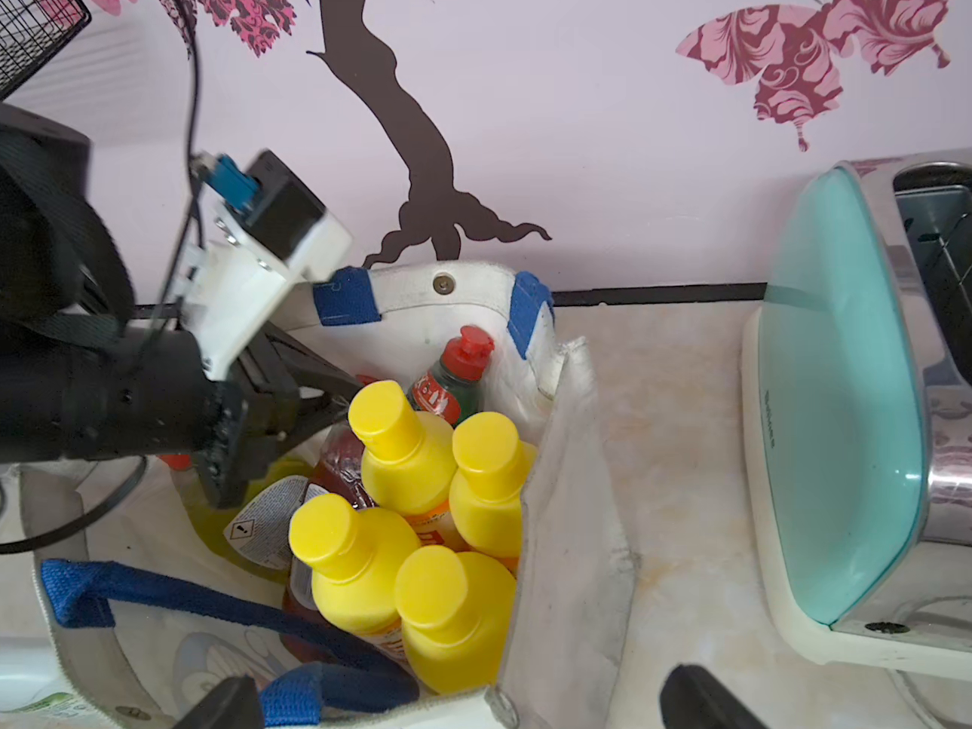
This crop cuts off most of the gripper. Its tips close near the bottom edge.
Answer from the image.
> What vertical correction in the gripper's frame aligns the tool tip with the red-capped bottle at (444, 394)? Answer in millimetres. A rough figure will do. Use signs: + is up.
-56
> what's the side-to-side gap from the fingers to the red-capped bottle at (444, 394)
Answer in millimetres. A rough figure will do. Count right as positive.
-16
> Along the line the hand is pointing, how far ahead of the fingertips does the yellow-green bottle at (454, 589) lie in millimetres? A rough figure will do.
71
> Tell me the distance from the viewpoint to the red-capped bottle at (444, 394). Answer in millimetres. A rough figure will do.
346
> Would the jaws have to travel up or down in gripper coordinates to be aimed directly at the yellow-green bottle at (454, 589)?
down
